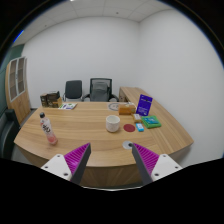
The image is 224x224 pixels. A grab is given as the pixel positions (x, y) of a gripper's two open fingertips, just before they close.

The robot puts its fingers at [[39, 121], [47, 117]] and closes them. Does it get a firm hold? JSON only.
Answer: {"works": true}

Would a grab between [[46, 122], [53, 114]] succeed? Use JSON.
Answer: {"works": false, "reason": "misses"}

